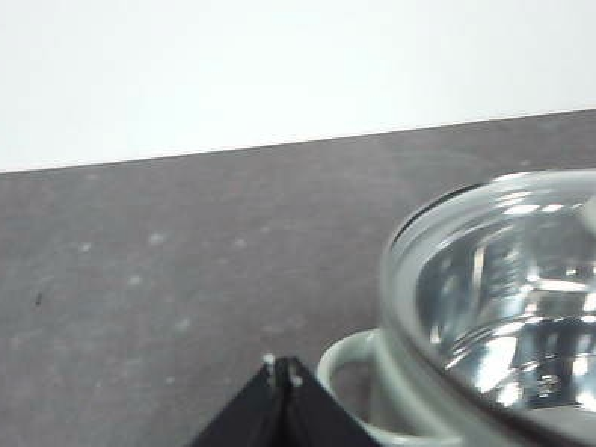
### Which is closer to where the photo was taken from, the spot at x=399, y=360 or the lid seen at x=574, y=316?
the spot at x=399, y=360

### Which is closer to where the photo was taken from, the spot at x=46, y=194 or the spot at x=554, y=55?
the spot at x=46, y=194

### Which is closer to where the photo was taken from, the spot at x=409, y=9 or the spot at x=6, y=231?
the spot at x=6, y=231

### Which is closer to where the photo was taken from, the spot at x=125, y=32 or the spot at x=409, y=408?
the spot at x=409, y=408

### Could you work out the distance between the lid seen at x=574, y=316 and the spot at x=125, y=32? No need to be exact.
56 centimetres

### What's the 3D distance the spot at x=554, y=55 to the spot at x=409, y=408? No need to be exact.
72 centimetres

